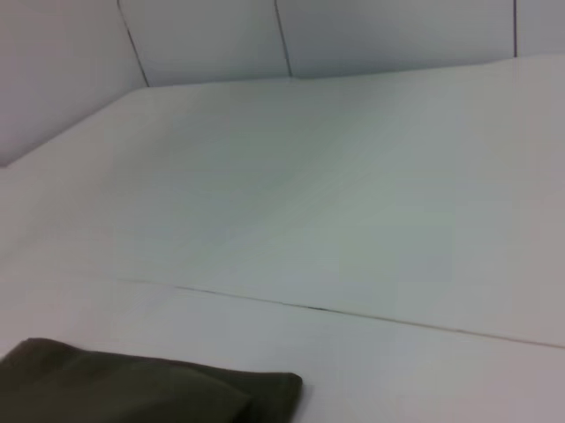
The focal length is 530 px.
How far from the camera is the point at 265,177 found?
662 mm

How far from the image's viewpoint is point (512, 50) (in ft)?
2.63

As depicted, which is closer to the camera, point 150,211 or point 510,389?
point 510,389

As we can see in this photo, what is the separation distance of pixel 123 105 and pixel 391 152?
0.67 metres

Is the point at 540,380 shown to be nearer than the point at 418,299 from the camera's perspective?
Yes

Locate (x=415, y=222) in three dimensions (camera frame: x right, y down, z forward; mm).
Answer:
(120, 9, 503)

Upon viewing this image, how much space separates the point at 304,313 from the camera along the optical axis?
1.404ft

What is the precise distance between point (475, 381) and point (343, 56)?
68.9 centimetres

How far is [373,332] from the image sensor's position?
0.39 meters

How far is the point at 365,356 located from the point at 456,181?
9.90 inches

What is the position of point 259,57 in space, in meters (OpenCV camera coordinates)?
(-0.051, -0.288, 0.994)

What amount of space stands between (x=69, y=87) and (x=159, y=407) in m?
0.82

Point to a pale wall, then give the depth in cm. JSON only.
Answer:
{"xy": [212, 35], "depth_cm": 101.4}

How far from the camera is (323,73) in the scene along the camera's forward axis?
954 mm

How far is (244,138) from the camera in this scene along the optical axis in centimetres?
79.0

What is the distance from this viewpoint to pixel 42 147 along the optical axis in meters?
0.97

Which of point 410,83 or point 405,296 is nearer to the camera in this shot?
point 405,296

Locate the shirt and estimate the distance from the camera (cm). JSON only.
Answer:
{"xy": [150, 392], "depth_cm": 39.0}

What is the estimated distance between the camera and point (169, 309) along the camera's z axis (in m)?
0.47
